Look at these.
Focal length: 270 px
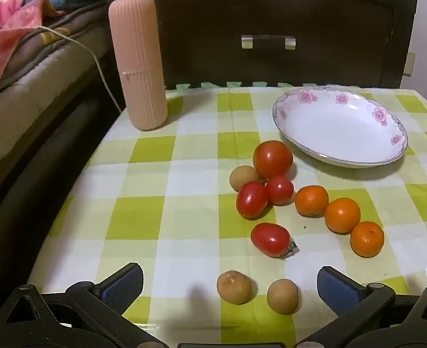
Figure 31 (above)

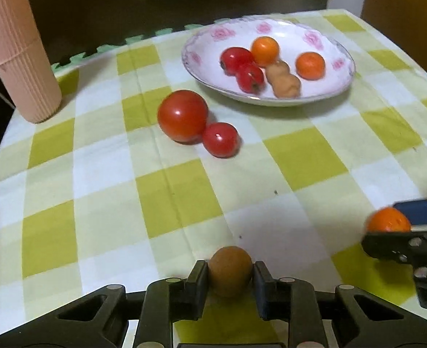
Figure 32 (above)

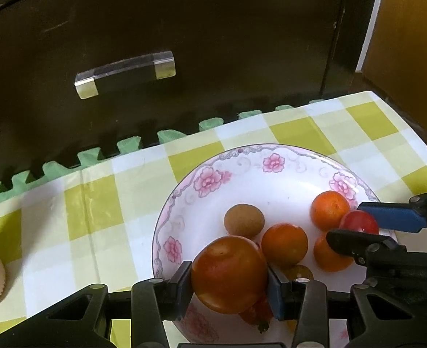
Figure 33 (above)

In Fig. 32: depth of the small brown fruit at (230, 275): 139 mm
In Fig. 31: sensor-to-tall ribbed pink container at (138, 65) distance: 316 mm
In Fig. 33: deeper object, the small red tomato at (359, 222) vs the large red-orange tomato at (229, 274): The small red tomato
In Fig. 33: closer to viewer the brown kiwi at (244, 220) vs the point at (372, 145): The brown kiwi at (244, 220)
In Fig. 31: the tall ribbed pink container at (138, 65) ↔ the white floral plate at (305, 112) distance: 238 mm
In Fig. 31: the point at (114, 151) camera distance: 354 mm
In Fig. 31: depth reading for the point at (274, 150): 275 mm
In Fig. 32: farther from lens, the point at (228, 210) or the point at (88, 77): The point at (88, 77)
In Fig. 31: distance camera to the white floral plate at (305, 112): 372 mm
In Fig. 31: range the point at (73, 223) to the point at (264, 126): 274 mm
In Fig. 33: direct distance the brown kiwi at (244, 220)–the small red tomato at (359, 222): 81 mm
